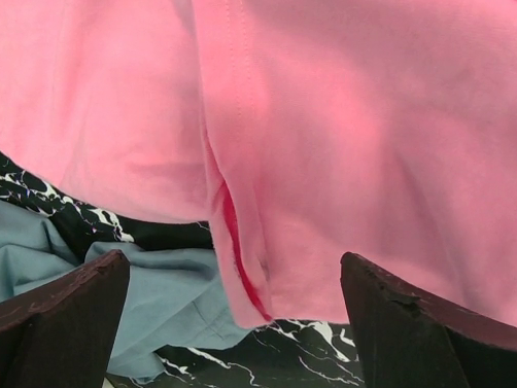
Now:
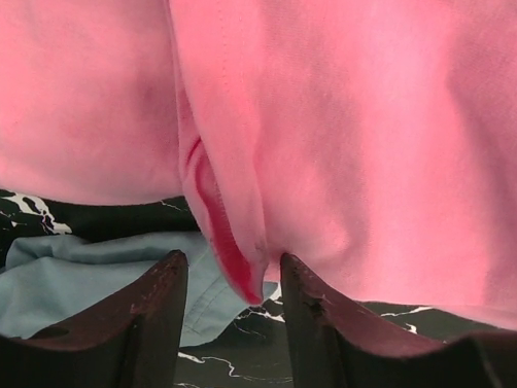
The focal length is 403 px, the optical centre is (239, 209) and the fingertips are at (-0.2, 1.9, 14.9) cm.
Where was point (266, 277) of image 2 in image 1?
[272, 295]
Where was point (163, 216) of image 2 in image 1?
[199, 236]
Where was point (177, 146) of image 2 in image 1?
[205, 175]
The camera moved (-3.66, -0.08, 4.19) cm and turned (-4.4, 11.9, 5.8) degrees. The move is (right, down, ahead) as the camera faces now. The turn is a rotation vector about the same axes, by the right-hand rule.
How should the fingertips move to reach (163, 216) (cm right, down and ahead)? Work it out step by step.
Same point in image 1: (199, 236)
Lens distortion: small
Corrected for the turn = (199, 236) rotated by (4.4, -11.9, -5.8) degrees = (113, 214)
Shift in x = 113 - 163 = -50 px
Pixels from centre = 113 - 239 = -126 px
Depth = (focal length * move right - pixels from centre * move ahead) / shift = (403 * (-3.66) - (-126) * 4.19) / (-50) = (-1474.98 - (-527.94)) / (-50) = -947.04 / (-50) = 18.9 cm
Right of the camera = (x - centre x) * depth / focal length = (163 - 239) * 18.9 / 403 = -3.6 cm
Down from the camera = (y - centre y) * depth / focal length = (216 - 209) * 18.9 / 403 = 0.3 cm
Offset = (right, down, depth) - fingertips = (-3.6, 0.3, 18.9) - (-0.2, 1.9, 14.9) = (-3.4, -1.6, 4.0) cm
Is that point where the fingertips would close? no
